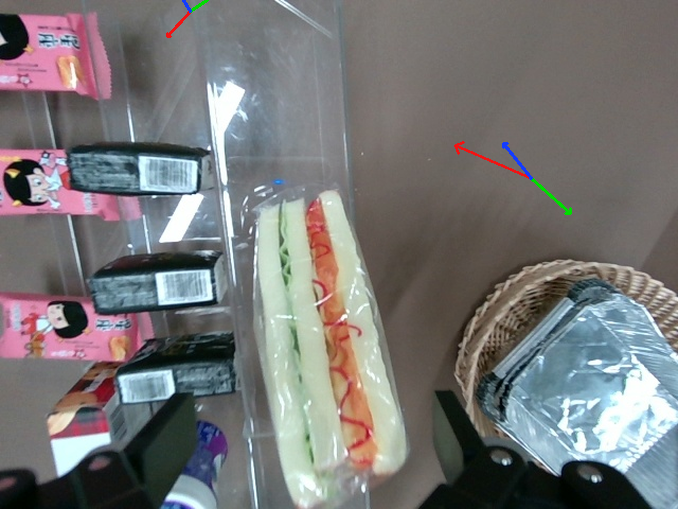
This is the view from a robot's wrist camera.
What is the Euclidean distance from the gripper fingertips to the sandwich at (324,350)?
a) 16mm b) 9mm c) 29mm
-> c)
